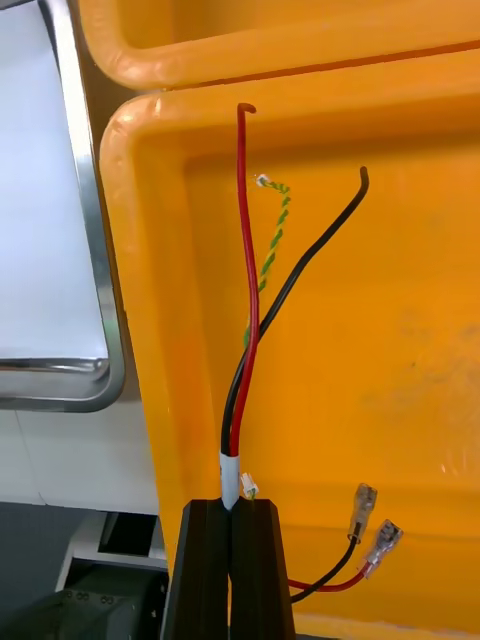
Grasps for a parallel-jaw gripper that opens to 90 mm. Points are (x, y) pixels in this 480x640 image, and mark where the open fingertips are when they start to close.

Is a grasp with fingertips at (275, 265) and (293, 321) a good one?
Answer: Yes

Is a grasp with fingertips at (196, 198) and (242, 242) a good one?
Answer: No

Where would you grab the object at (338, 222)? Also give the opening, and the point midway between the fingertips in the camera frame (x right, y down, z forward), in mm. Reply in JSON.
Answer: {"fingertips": [[271, 260], [314, 303]], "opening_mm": 28, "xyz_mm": [28, -17, 177]}

